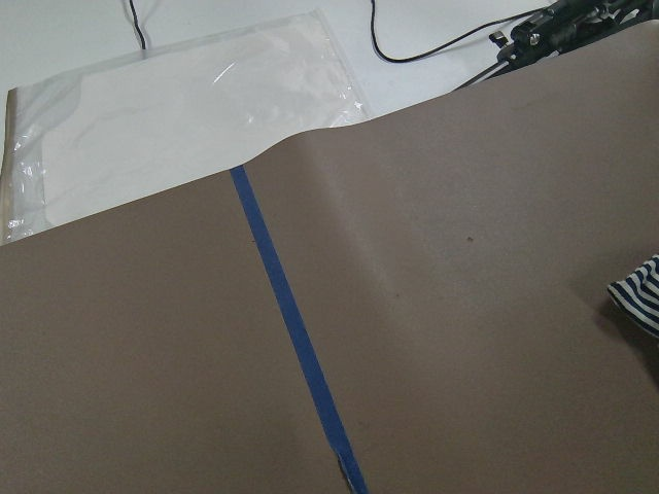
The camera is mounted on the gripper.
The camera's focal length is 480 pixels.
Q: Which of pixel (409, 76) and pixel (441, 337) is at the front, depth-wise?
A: pixel (441, 337)
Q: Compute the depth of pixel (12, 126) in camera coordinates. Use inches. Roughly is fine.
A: 20 inches
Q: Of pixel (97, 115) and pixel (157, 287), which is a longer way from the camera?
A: pixel (97, 115)
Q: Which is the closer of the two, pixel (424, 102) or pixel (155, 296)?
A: pixel (155, 296)
